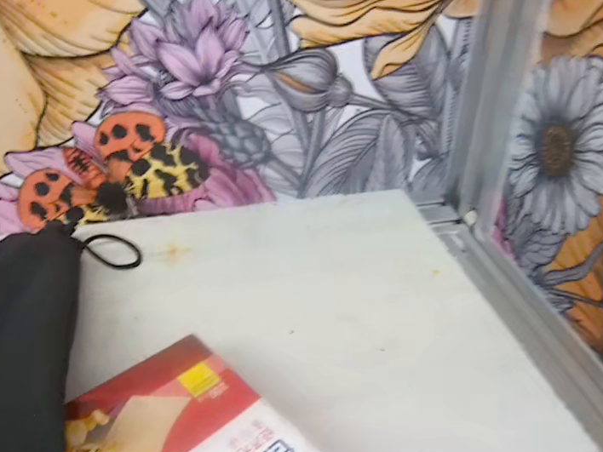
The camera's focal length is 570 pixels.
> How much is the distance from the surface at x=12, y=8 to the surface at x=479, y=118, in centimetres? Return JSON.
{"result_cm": 37.1}
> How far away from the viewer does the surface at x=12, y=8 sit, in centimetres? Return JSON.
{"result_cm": 40.9}
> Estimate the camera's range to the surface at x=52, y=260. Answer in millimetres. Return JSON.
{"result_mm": 359}
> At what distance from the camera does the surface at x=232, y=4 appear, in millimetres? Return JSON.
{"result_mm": 447}
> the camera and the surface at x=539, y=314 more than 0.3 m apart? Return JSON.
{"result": true}
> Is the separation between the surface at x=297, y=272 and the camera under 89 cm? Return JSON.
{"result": true}
